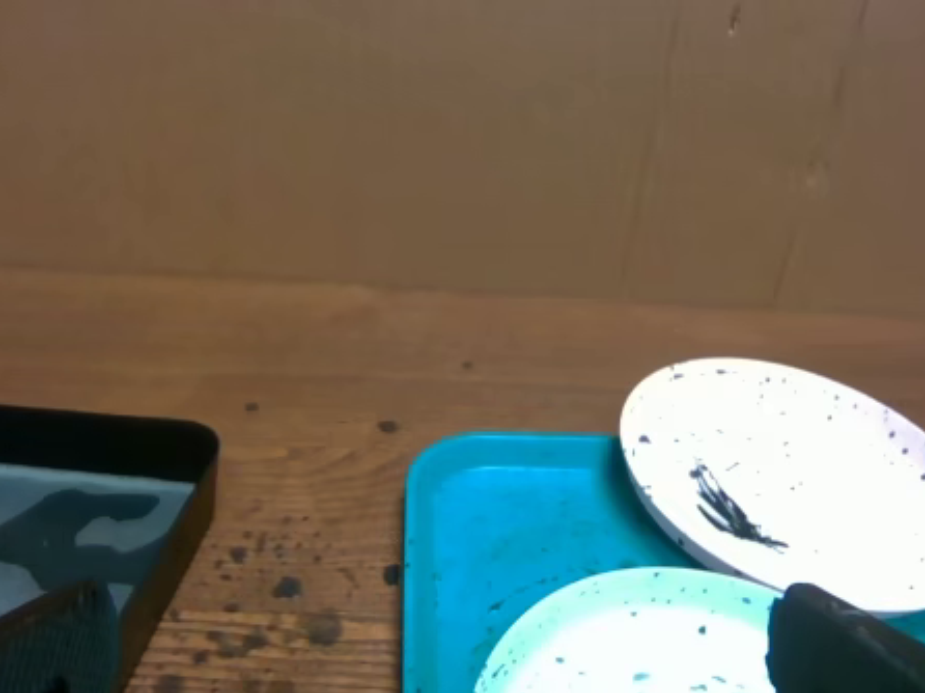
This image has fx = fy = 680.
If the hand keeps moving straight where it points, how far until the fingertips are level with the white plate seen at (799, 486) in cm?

Around 24.1 cm.

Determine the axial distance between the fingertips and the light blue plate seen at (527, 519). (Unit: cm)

Around 21.2 cm.

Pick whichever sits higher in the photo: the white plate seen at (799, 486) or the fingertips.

The white plate seen at (799, 486).

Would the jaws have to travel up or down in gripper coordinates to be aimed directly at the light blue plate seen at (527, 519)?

Down.

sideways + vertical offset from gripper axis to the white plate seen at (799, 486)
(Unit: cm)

20.0 cm right / 15.0 cm down.

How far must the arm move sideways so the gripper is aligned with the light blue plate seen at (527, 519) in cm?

4.4 cm right.

